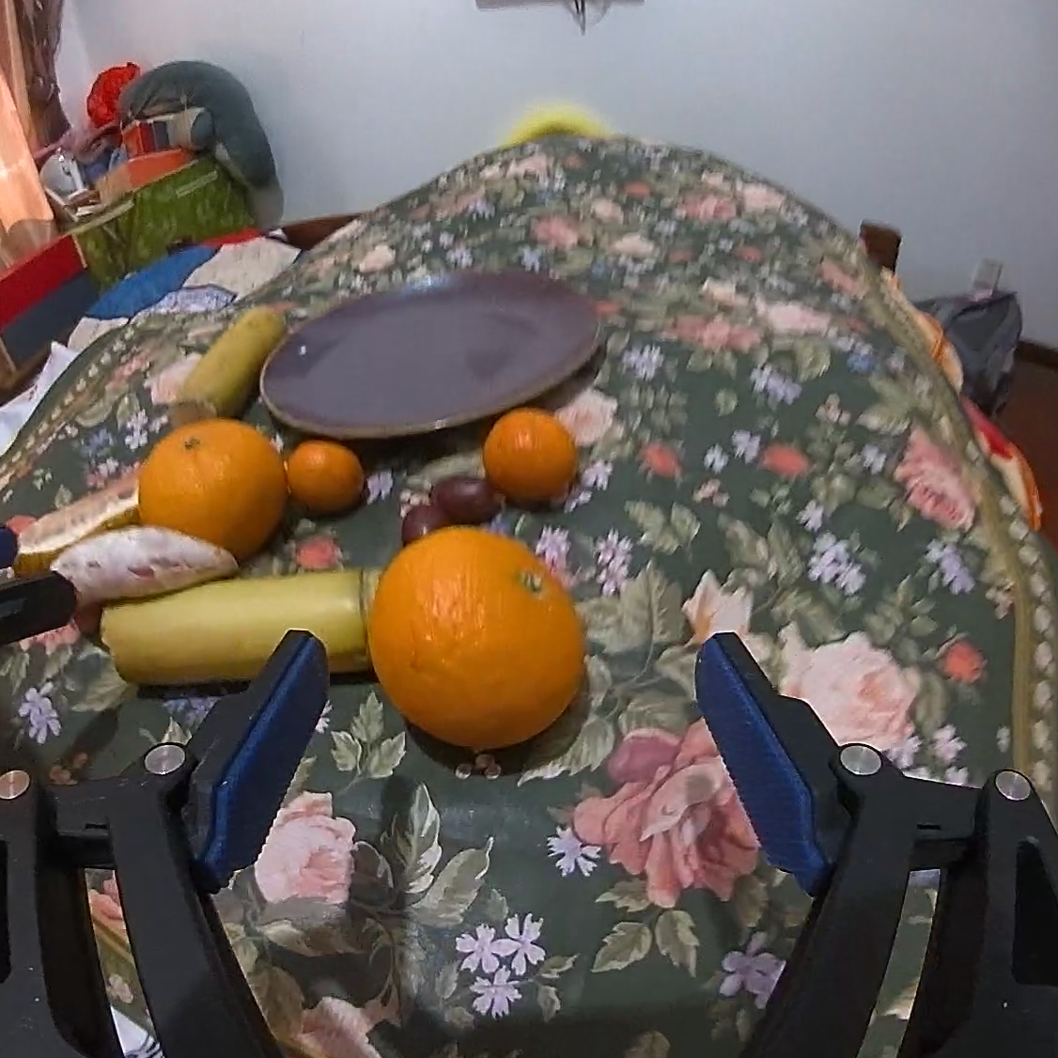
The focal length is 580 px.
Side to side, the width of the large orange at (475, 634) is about 5.5 centimetres.
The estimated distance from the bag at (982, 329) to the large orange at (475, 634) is 148.9 centimetres.
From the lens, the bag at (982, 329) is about 99.9 centimetres away.
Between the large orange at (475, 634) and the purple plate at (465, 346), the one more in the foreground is the large orange.
